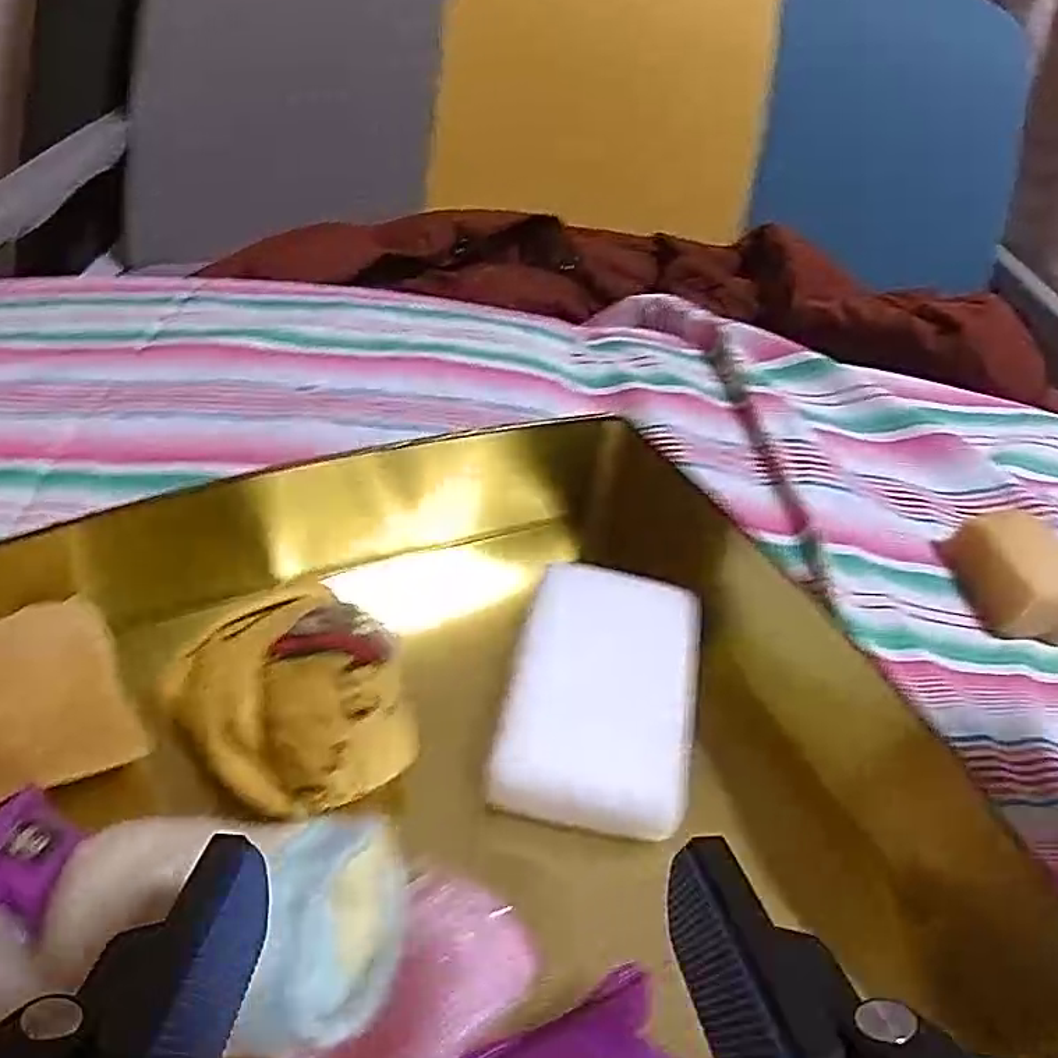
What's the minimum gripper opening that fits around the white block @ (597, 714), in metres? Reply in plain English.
About 0.058 meters.
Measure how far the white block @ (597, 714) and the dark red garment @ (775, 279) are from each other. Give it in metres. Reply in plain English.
It comes to 0.671 meters.
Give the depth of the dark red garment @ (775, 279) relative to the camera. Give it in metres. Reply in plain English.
0.755 meters or so.
